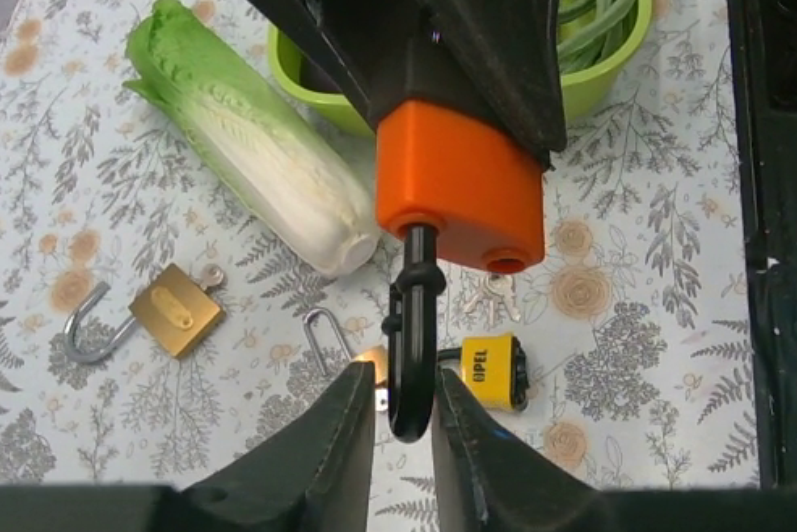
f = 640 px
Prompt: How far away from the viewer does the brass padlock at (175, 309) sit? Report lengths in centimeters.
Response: 48.1 cm

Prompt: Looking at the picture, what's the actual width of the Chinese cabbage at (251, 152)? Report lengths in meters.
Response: 0.076 m

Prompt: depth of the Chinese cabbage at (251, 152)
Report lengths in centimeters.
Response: 44.8 cm

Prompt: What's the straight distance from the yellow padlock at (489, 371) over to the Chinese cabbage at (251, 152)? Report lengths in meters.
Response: 0.225 m

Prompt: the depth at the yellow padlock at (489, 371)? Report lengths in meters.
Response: 0.403 m

